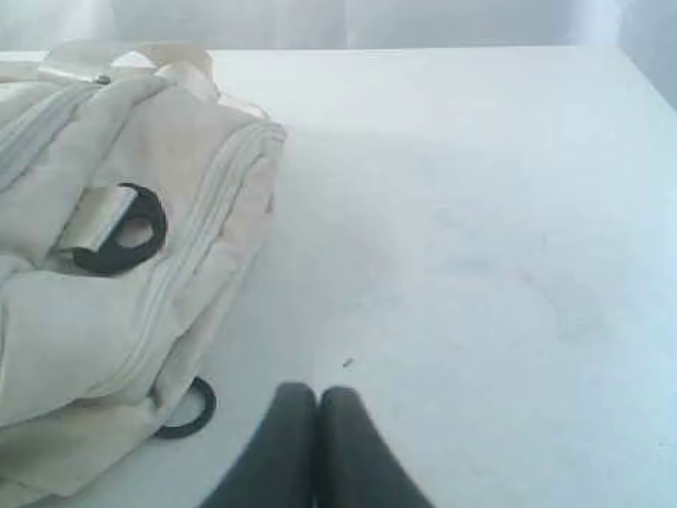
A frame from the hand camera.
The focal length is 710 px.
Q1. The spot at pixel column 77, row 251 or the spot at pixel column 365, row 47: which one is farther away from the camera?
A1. The spot at pixel column 365, row 47 is farther.

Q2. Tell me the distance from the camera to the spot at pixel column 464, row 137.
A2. About 0.554 m.

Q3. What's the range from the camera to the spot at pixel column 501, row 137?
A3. I'd say 0.553 m.

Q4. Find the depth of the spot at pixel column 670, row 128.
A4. Its depth is about 0.562 m.

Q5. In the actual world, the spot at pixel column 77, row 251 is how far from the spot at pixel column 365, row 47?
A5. Roughly 0.555 m.

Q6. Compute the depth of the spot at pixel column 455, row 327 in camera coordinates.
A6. Around 0.379 m.

